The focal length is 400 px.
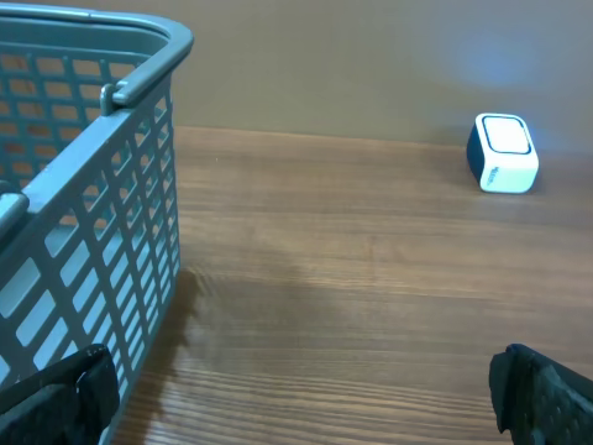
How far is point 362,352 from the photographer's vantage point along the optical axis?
0.419m

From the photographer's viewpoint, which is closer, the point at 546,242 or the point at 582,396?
the point at 582,396

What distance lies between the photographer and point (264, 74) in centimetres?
70.6

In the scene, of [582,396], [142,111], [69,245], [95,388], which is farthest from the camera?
[142,111]

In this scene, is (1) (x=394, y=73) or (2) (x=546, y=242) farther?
(1) (x=394, y=73)

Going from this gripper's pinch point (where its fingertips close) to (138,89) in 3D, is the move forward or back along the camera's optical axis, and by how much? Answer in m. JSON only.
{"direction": "forward", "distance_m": 0.153}

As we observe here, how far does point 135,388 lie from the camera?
0.382m

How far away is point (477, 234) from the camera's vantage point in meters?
0.571

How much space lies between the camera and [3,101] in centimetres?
41.5

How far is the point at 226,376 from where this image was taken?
0.396 m

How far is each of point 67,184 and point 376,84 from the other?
2.001 feet

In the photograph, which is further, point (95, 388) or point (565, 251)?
point (565, 251)

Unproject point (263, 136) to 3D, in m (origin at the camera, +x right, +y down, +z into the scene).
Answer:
(-0.061, -0.161, 0.756)

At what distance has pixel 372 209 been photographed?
23.79 inches

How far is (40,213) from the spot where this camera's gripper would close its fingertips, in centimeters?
14.3

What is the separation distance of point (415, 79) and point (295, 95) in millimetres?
213

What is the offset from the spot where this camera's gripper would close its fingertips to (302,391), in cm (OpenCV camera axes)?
(0.3, 12.9, 29.0)

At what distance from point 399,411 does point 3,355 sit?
0.321 meters

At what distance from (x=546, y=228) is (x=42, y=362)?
0.635 m

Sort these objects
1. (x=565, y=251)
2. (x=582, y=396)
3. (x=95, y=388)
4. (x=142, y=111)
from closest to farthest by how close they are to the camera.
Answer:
(x=582, y=396), (x=95, y=388), (x=142, y=111), (x=565, y=251)

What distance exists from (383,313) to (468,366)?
104 mm

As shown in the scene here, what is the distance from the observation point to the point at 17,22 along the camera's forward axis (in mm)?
346

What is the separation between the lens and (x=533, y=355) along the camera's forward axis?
8.4cm

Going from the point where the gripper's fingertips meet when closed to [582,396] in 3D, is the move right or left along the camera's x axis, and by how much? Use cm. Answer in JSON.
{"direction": "right", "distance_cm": 4.8}

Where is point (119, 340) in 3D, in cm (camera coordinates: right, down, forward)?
(-13.5, 9.0, 30.9)

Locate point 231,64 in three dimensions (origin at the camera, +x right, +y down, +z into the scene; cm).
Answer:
(-11.2, -27.4, 70.0)

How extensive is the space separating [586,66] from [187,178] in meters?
0.688
